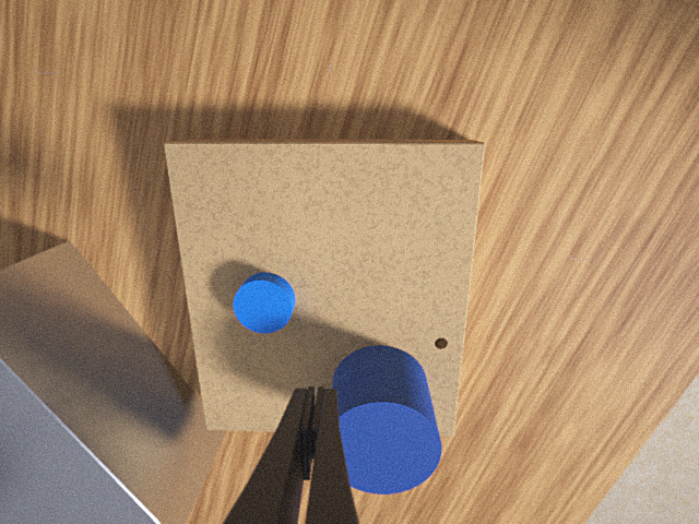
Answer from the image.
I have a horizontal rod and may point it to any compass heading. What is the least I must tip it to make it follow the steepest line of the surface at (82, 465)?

0°

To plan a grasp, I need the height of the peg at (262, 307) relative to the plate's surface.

0.008 meters

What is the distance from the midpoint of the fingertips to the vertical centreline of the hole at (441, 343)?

0.045 meters

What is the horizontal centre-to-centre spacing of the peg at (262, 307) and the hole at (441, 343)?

0.071 meters

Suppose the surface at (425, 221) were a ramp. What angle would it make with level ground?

0°

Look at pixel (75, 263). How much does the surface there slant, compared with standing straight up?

0°

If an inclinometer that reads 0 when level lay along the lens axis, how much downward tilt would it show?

70°

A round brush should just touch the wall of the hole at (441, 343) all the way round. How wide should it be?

0.005 meters

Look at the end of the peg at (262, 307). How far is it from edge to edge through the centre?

0.022 meters

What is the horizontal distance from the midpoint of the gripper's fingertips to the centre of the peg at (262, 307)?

0.026 meters

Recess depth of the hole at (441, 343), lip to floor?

0.007 meters

